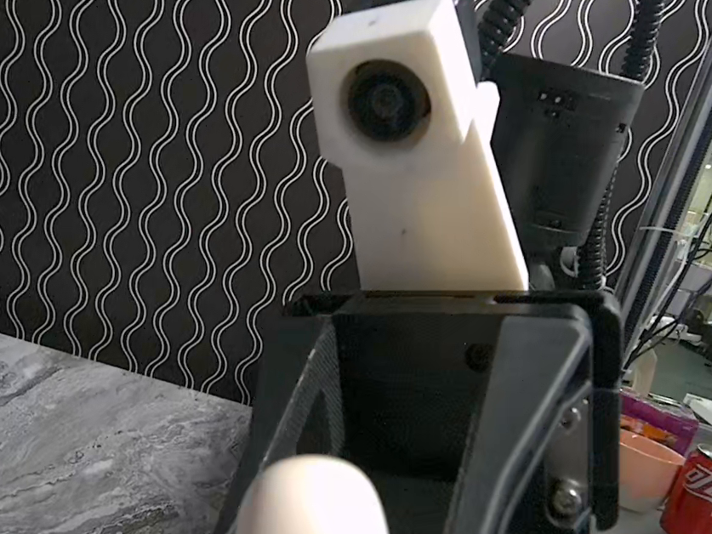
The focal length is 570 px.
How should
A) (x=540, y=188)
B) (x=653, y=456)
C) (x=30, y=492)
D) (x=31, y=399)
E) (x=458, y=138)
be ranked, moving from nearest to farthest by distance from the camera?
(x=458, y=138)
(x=540, y=188)
(x=30, y=492)
(x=31, y=399)
(x=653, y=456)

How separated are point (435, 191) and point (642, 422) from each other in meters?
0.874

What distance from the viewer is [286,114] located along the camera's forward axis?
0.704m

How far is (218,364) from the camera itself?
0.769 meters

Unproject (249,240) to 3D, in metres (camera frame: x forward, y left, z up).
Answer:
(0.734, 0.140, 0.031)

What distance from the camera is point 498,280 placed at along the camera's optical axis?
17.5 centimetres

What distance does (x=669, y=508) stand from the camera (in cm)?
73.5

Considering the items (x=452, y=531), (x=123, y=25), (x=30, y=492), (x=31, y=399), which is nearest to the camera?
(x=452, y=531)

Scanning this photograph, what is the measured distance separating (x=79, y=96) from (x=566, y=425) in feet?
2.390

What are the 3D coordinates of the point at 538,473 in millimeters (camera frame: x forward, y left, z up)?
(147, -47, -50)

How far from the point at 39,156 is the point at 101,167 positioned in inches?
3.29

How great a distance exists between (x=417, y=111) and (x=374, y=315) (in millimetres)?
56

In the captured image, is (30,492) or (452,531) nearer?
(452,531)

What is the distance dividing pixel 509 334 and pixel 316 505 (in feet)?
0.287

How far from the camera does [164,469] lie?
54.8 cm

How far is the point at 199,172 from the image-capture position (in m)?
0.720

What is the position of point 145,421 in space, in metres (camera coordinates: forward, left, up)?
(0.619, 0.238, -0.163)

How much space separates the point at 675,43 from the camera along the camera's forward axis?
0.697 meters

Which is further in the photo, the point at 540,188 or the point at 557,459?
the point at 540,188

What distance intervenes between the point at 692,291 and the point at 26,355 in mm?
824

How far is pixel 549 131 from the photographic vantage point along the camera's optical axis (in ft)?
0.681

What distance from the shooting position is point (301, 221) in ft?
2.388

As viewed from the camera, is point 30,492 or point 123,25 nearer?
point 30,492
